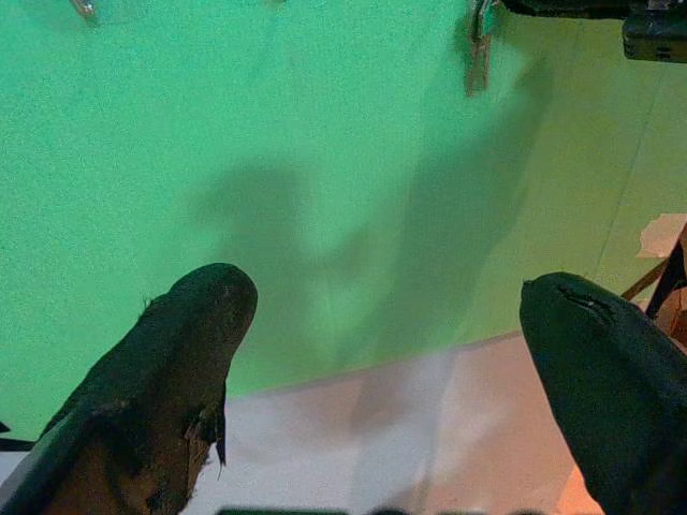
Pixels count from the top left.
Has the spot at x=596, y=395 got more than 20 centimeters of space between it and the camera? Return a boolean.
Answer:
False
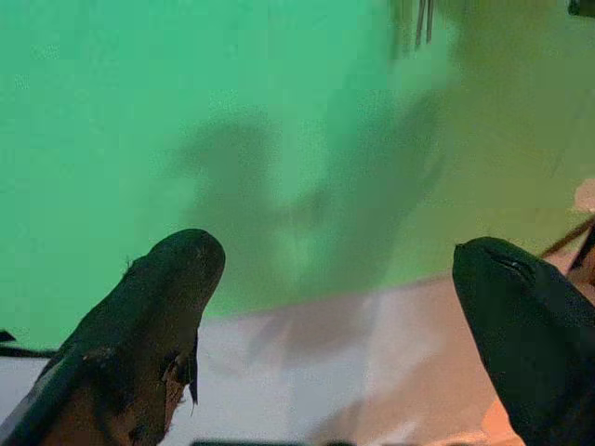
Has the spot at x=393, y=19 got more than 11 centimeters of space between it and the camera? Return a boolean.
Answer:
True
